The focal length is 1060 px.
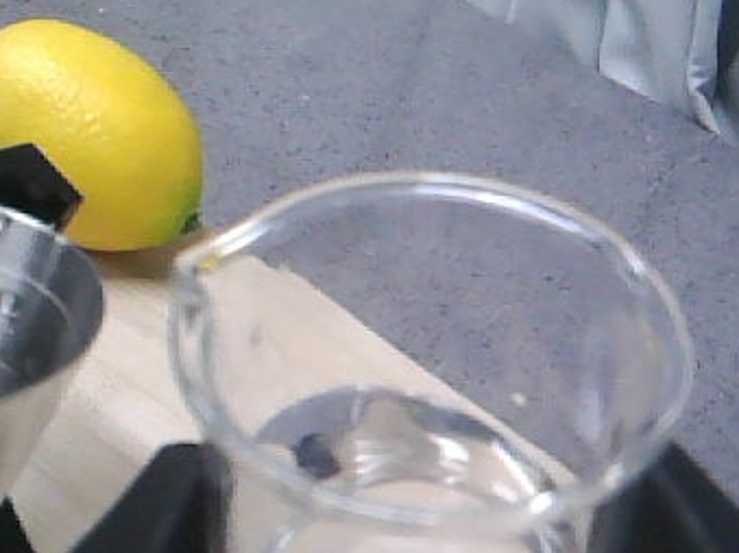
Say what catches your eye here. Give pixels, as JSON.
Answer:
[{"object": "clear glass beaker", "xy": [428, 451]}]

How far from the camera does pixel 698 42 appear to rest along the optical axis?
0.575 meters

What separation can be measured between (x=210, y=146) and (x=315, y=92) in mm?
82

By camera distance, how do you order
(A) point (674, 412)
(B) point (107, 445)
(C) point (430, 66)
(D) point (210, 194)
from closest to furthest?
(A) point (674, 412), (B) point (107, 445), (D) point (210, 194), (C) point (430, 66)

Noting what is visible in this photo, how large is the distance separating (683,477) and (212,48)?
18.05 inches

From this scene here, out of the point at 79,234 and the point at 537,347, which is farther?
the point at 79,234

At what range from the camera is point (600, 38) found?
63.4 cm

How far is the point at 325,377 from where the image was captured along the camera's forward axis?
5.71 inches

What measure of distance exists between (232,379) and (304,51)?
0.445 m

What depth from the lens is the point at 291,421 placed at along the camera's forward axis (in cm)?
14.3

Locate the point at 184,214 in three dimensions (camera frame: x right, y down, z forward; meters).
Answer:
(-0.059, -0.020, 0.342)

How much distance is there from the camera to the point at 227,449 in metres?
0.097

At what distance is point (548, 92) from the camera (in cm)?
59.0

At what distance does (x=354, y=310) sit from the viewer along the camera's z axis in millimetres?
139

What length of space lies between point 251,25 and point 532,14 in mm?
180

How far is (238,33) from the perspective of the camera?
0.549 meters

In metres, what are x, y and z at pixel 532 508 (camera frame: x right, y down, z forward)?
(0.014, 0.020, 0.092)

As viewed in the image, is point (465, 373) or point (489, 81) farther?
point (489, 81)
